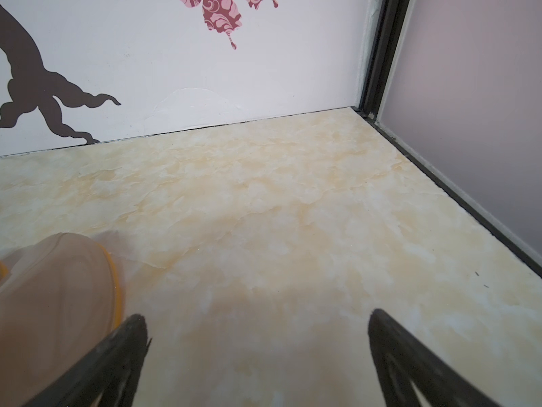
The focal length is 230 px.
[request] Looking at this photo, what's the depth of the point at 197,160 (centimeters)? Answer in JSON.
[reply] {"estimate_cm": 34.6}
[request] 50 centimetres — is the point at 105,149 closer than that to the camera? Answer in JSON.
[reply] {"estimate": true}
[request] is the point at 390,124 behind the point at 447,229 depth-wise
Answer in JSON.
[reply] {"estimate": true}
